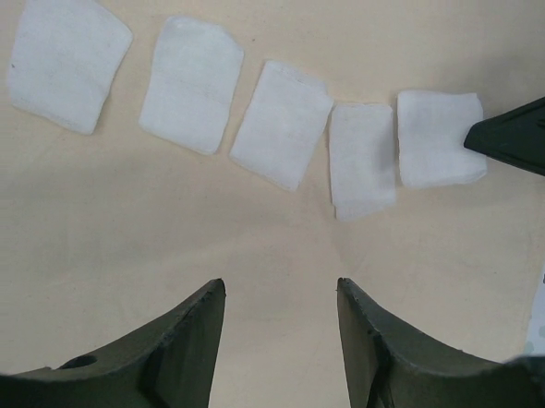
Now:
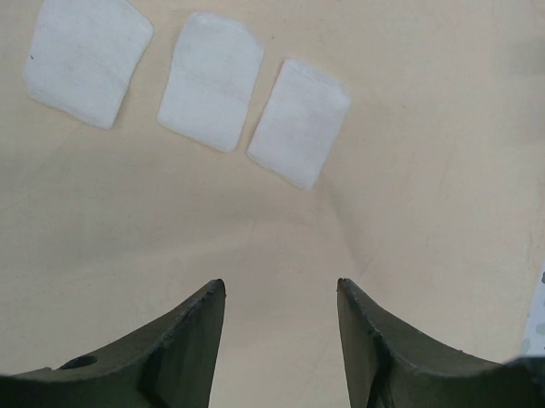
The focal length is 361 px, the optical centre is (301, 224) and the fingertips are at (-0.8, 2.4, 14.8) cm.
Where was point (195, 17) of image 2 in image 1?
[171, 21]
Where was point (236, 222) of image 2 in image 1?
[221, 224]
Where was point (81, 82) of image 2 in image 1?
[62, 89]
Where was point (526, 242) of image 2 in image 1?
[524, 242]
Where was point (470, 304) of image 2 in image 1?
[467, 305]
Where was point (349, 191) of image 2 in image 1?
[336, 192]
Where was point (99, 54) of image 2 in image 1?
[79, 60]
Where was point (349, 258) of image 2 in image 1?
[338, 259]
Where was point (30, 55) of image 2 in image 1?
[12, 64]
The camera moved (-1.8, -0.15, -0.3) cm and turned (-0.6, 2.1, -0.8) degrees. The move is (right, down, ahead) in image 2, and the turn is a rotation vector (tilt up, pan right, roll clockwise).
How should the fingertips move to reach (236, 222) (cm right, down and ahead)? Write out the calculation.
In image 1: (221, 224)
Lens distortion: small
With the camera's turn undone = (221, 224) rotated by (0.6, -2.1, 0.8) degrees = (207, 219)
Disparity in x = 207 - 236 = -29 px
Pixels from centre = 207 - 301 = -94 px
Depth = (focal length · move right - pixels from centre · move ahead) / disparity = (361 · (-1.8) - (-94) · (-0.3)) / (-29) = (-649.8 - 28.2) / (-29) = -678 / (-29) = 23.4 cm
Right of the camera = (x - centre x) · depth / focal length = (236 - 301) · 23.4 / 361 = -4.2 cm
Down from the camera = (y - centre y) · depth / focal length = (222 - 224) · 23.4 / 361 = -0.1 cm
Offset = (right, down, depth) - fingertips = (-4.2, -0.1, 23.4) - (-0.8, 2.4, 14.8) = (-3.4, -2.5, 8.6) cm
Would the fingertips close on that exact spot? no
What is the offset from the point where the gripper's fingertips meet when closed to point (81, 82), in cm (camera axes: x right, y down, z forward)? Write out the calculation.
In image 1: (62, 89)
Lens distortion: small
With the camera's turn undone = (62, 89) rotated by (0.6, -2.1, 0.8) degrees = (43, 78)
Disparity in x = 43 - 81 = -38 px
Pixels from centre = 43 - 301 = -258 px
Depth = (focal length · move right - pixels from centre · move ahead) / disparity = (361 · (-1.8) - (-258) · (-0.3)) / (-38) = (-649.8 - 77.4) / (-38) = -727.2 / (-38) = 19.1 cm
Right of the camera ≈ -11.8 cm
Down from the camera ≈ -7.6 cm
Offset = (right, down, depth) - fingertips = (-11.8, -7.6, 19.1) - (-0.8, 2.4, 14.8) = (-11.0, -10.0, 4.3) cm
Would the fingertips close on that exact spot? no
